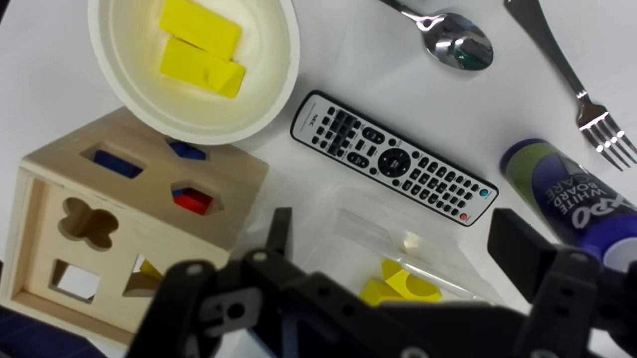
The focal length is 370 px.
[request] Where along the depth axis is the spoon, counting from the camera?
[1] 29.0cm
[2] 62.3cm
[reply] [1]
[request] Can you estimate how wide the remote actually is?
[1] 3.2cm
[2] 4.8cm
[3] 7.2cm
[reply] [2]
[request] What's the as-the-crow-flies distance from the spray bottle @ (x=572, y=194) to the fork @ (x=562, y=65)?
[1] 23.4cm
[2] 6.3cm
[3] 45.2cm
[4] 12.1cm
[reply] [4]
